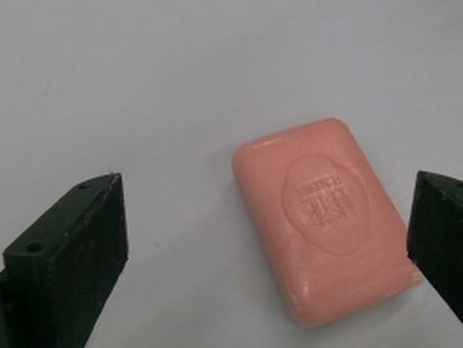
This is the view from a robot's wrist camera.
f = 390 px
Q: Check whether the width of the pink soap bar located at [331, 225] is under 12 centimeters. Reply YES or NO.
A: YES
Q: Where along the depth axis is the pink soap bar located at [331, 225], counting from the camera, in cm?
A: about 14.4 centimeters
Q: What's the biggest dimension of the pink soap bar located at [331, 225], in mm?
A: about 75 millimeters
